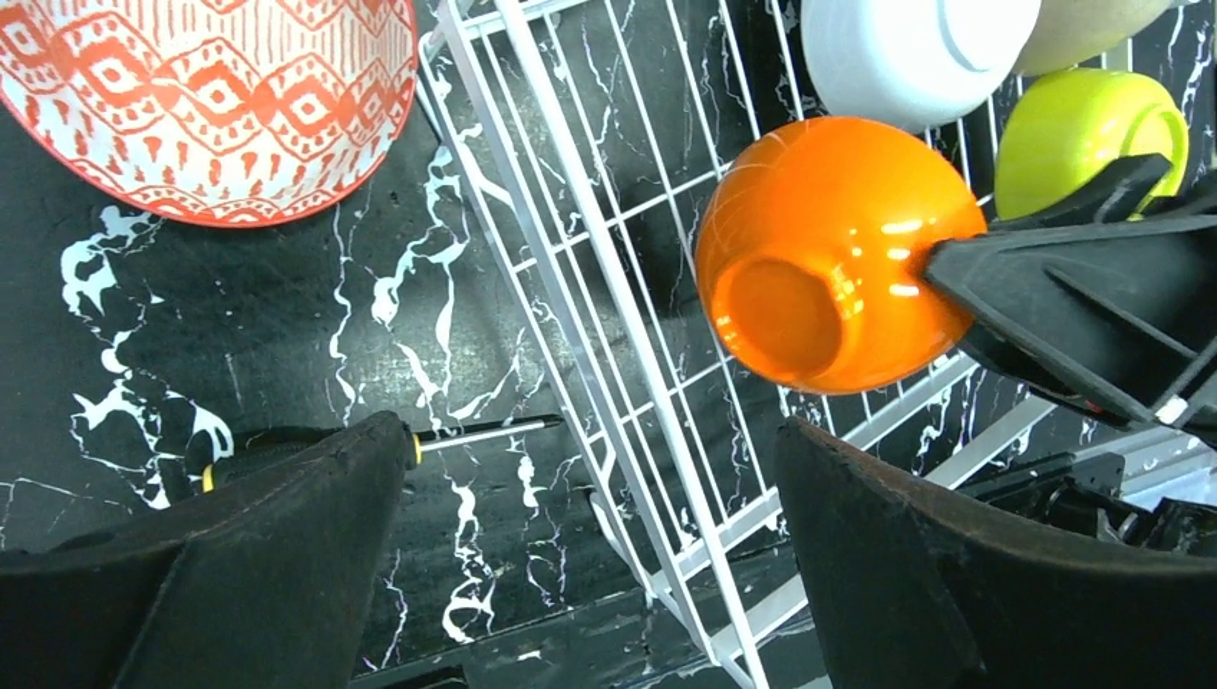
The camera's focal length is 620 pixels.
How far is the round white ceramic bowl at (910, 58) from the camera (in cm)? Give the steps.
Real span ≈ 8.7 cm
Edge pixels: (807, 65), (1012, 65)
Span in pixels = 1012 - 807 = 205 px
Depth = focal length · real span / span in pixels = 620 · 8.7 / 205 = 26.3 cm
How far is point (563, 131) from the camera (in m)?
0.146
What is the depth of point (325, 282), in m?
0.261
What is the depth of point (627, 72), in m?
0.297
